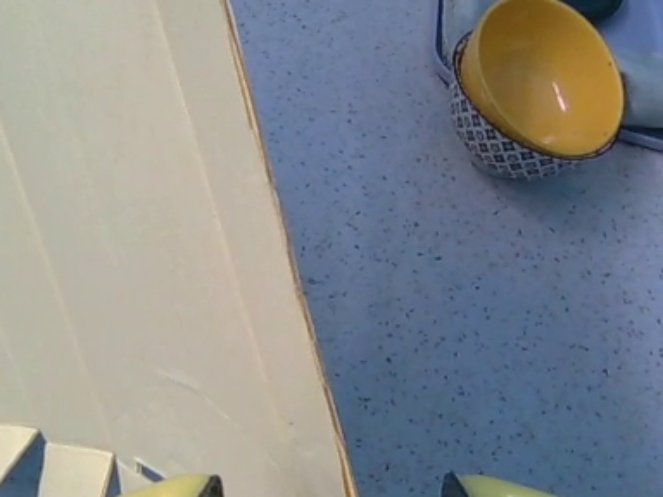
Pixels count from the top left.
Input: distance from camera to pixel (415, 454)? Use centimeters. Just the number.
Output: 35.0
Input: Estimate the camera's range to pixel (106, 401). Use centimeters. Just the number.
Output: 18.7
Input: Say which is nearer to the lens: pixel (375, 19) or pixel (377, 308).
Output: pixel (377, 308)
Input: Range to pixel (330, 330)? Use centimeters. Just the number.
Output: 37.7
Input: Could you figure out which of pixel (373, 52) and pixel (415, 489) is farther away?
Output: pixel (373, 52)
